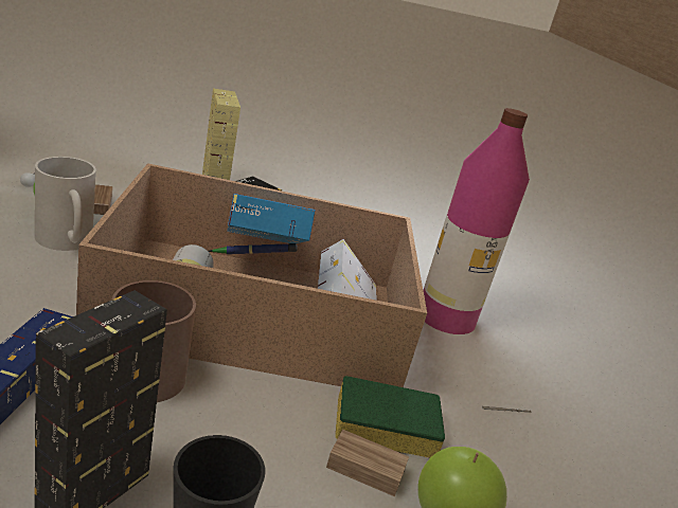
Q: the bottle @ column 477, row 228 vs the block @ column 102, row 199, which is further away
A: the block
Q: Say which is nearer to the lens: the marker @ column 256, row 249 or the box @ column 270, row 219.
A: the box
Q: Compute the depth of the surface at column 492, row 125 in camera coordinates. Give it in inches. Round it.
A: 82 inches
